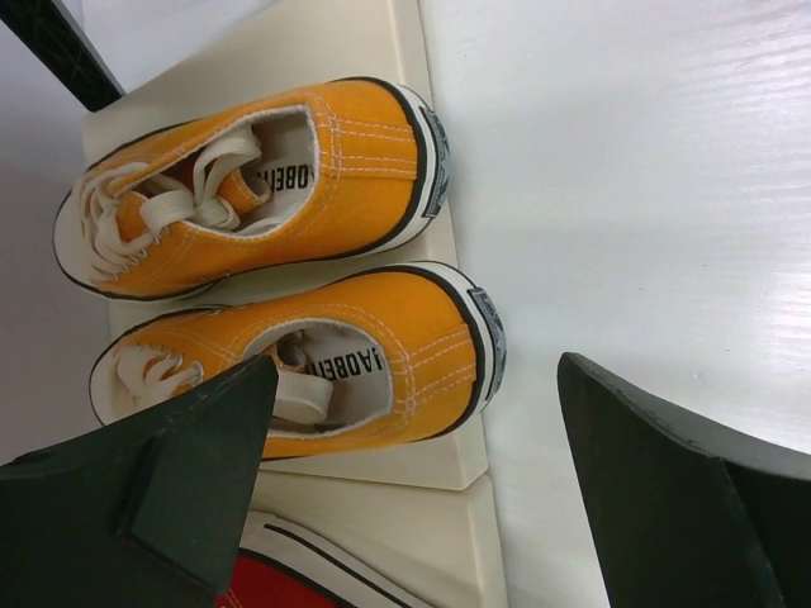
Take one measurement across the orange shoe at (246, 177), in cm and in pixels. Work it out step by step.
Physical size: about 5.6 cm
Edge pixels: (232, 109), (266, 266)
Apparent size = sqrt((266 - 232)^2 + (266 - 109)^2) = 161 px
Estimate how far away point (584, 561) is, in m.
0.211
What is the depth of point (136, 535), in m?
0.077
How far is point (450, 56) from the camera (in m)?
0.214
